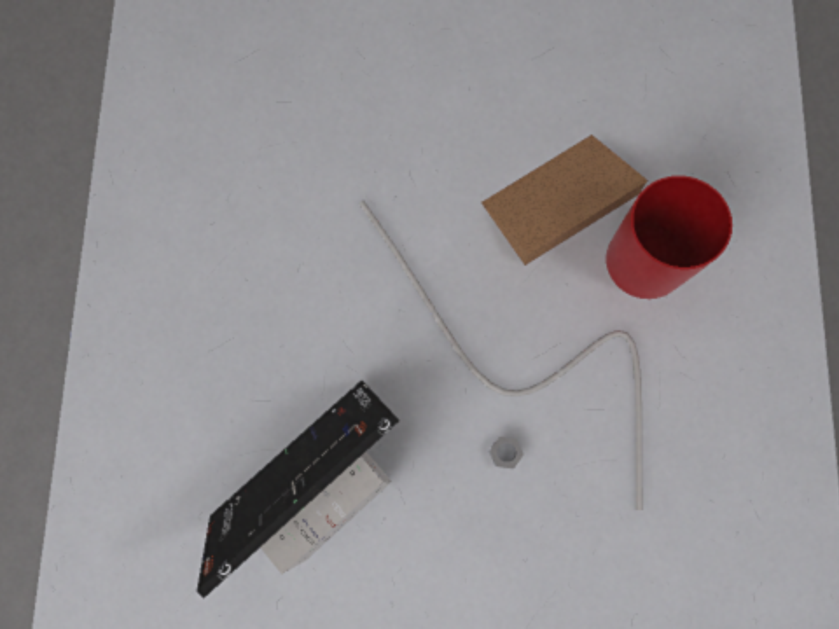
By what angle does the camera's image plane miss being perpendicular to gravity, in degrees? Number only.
13
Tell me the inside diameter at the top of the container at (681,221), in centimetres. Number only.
7.4
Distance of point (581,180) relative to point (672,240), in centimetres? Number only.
9.9
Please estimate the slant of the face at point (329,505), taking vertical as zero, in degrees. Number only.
90
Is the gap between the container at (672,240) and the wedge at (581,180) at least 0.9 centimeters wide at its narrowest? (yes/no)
Yes
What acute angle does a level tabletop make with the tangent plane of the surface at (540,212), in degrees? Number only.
25
